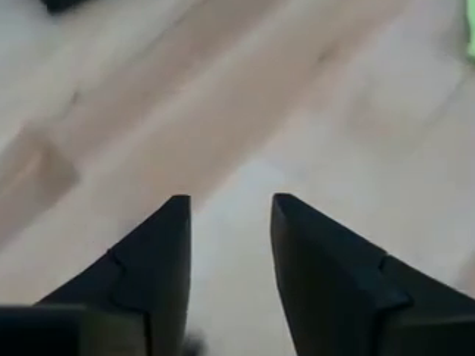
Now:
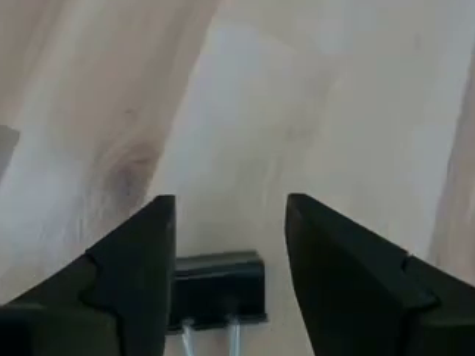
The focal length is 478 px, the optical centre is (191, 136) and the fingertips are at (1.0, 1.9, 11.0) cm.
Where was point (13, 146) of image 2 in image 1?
[73, 185]
